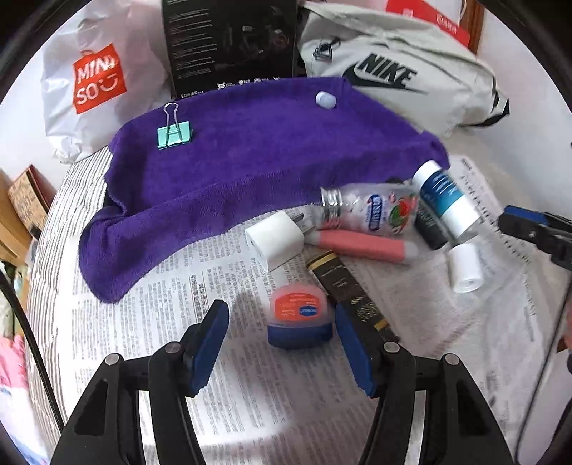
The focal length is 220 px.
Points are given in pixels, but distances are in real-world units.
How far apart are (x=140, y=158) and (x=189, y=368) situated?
23.9cm

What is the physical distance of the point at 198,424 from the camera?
9.2cm

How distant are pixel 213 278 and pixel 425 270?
0.164 m

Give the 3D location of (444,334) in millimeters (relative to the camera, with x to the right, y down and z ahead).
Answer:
(118, 62, 119)

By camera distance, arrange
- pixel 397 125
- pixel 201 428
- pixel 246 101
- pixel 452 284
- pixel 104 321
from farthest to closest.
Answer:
pixel 246 101
pixel 397 125
pixel 452 284
pixel 104 321
pixel 201 428

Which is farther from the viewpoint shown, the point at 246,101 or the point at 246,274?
the point at 246,101

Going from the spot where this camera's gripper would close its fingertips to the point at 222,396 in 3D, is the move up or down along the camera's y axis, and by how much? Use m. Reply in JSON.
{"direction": "down", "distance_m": 0.052}

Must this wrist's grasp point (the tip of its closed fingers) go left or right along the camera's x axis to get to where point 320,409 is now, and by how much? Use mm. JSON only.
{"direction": "right", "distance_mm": 22}

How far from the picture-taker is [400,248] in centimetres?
14.6

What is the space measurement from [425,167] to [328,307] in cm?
16.6

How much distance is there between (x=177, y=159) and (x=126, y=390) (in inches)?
8.58

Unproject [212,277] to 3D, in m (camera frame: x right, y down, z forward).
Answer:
(-0.048, 0.020, 0.145)

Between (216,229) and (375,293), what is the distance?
12.3cm

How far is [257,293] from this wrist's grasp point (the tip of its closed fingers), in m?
0.020

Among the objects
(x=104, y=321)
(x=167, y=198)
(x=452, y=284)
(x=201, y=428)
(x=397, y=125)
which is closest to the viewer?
(x=201, y=428)

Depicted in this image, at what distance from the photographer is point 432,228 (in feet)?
0.521

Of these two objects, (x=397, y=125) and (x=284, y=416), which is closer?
(x=284, y=416)

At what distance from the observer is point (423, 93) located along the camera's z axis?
0.227 meters

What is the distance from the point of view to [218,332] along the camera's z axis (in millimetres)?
98

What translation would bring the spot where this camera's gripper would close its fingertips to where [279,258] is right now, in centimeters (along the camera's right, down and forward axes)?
(-0.2, -2.8, 0.8)

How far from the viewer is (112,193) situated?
142mm

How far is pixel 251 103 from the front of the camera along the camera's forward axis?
26.0 cm

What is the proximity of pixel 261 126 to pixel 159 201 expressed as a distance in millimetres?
146

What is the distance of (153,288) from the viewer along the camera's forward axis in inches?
5.45

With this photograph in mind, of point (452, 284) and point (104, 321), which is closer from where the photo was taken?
point (104, 321)

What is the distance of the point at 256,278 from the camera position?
0.146 meters

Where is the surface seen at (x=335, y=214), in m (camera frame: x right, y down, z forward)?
(0.036, -0.023, 0.145)
